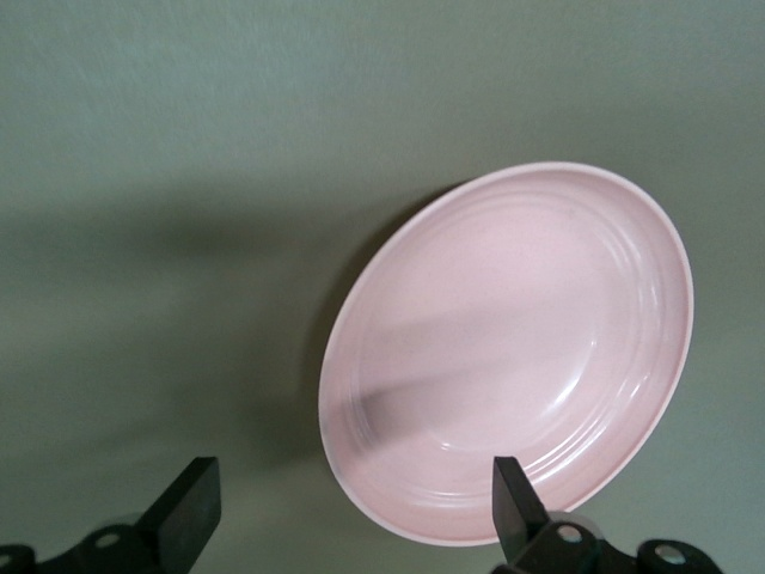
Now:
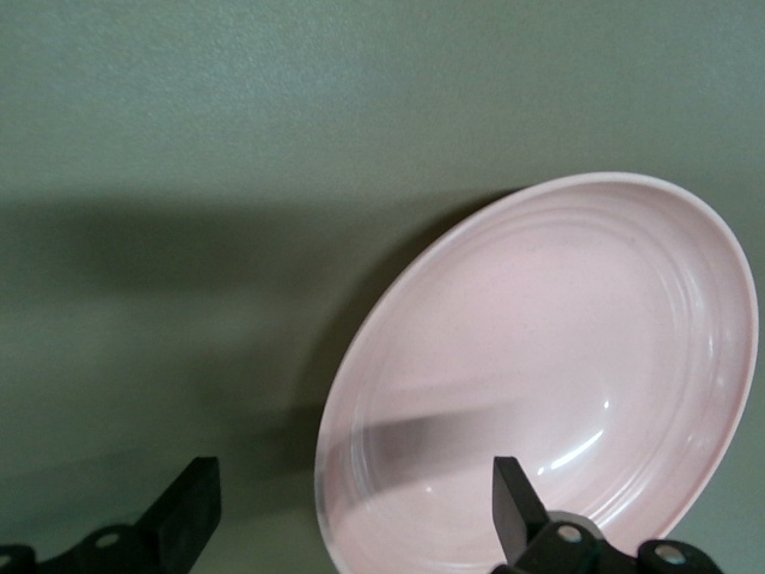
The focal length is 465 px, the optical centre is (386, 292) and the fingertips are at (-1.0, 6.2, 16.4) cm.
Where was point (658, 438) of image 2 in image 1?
[622, 376]
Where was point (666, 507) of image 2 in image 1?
[633, 433]
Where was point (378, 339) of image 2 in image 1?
[359, 317]
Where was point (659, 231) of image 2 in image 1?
[593, 202]
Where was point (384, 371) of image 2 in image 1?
[370, 341]
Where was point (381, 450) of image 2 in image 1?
[379, 409]
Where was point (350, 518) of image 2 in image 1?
[358, 462]
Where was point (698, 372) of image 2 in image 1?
[648, 316]
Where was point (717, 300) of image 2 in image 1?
[653, 254]
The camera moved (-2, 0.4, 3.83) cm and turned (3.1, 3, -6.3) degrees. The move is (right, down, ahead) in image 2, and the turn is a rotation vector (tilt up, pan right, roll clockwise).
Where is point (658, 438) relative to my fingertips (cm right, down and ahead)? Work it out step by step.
Same point in image 1: (622, 376)
Lens distortion: small
Without the rotation = (622, 376) rotated by (-3.1, -3, 6.3) degrees = (583, 424)
Parallax in x = 583 − 658 = -75 px
Pixels from centre = 583 − 386 = 197 px
Depth = (focal length × move right − pixels from centre × move ahead) / parallax = (465 × (-2) − 197 × 3.83) / (-75) = (-930 − 754.51) / (-75) = -1684.51 / (-75) = 22.5 cm
Right of the camera ≈ 13.4 cm
Down from the camera ≈ 7.1 cm
From the fingertips = (right, down, depth) − fingertips = (13.4, 7.1, 22.5) − (-1.0, 6.2, 16.4) = (14.4, 0.9, 6.1) cm
Would closing now pinch that exact spot? no
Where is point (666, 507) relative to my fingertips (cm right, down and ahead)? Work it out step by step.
Same point in image 1: (633, 433)
Lens distortion: small
Without the rotation = (633, 433) rotated by (-3.1, -3, 6.3) degrees = (589, 482)
Parallax in x = 589 − 666 = -77 px
Pixels from centre = 589 − 386 = 203 px
Depth = (focal length × move right − pixels from centre × move ahead) / parallax = (465 × (-2) − 203 × 3.83) / (-77) = (-930 − 777.49) / (-77) = -1707.49 / (-77) = 22.2 cm
Right of the camera ≈ 13.5 cm
Down from the camera ≈ 10.4 cm
From the fingertips = (right, down, depth) − fingertips = (13.5, 10.4, 22.2) − (-1.0, 6.2, 16.4) = (14.5, 4.2, 5.8) cm
Would closing now pinch that exact spot? no
